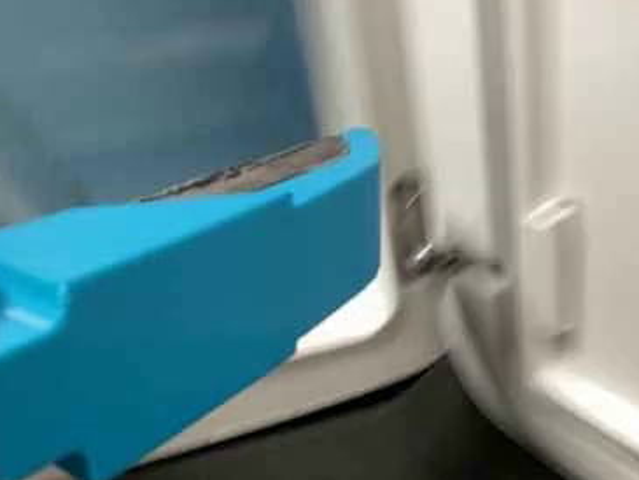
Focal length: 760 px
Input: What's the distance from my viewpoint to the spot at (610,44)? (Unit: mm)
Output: Approximately 146mm.
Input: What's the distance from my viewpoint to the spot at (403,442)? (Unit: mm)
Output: Approximately 234mm.
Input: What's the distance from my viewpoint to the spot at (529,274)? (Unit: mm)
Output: Approximately 187mm.
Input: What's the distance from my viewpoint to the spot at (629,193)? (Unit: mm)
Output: Approximately 156mm.
